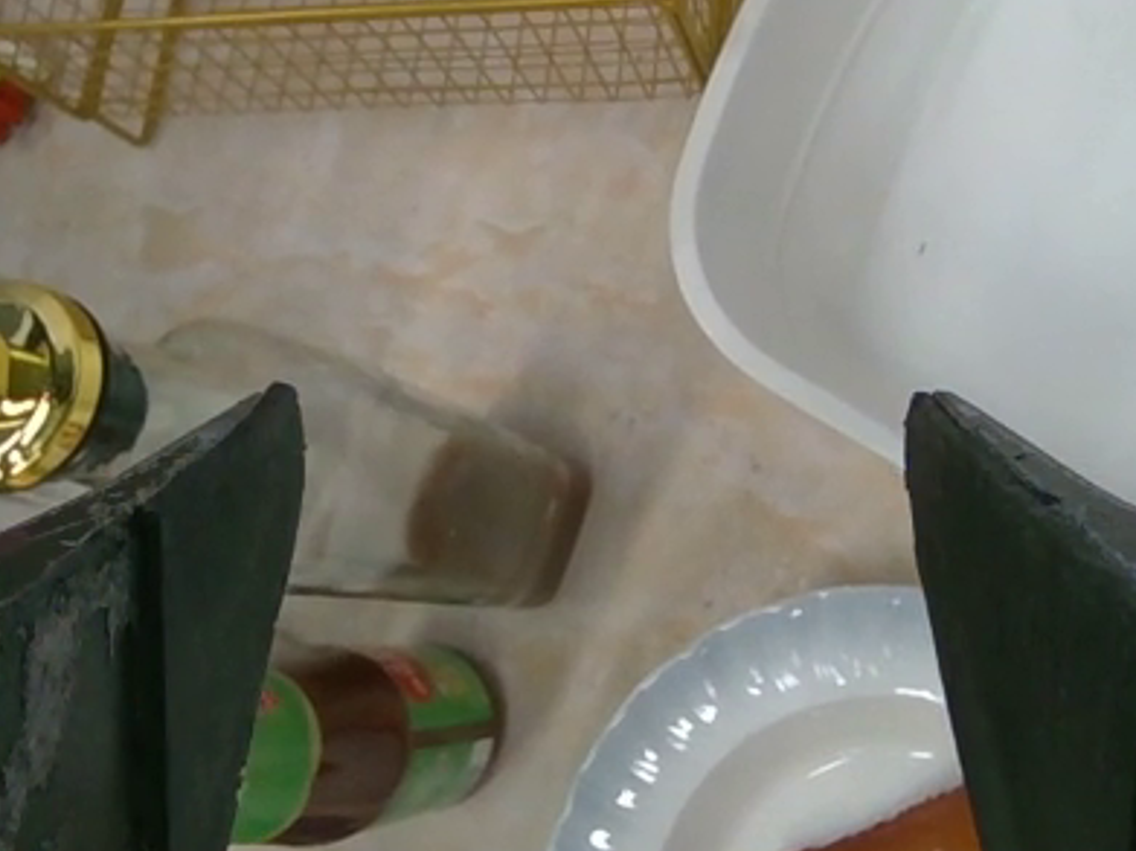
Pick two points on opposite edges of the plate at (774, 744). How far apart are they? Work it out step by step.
Actual size ≈ 7.3 cm
Edge pixels: (655, 672), (803, 847)
Apparent size = √((803 - 655)² + (847 - 672)²) = 229 px
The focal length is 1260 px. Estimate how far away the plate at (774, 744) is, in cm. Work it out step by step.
Distance = focal length · actual size / apparent size = 1260 · 7.3 / 229 = 40.2 cm
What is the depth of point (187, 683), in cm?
10.9
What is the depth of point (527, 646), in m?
0.43
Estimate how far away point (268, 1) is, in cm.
53.8
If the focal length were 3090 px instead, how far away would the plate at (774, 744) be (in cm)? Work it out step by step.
Distance = focal length · actual size / apparent size = 3090 · 7.3 / 229 = 98.5 cm
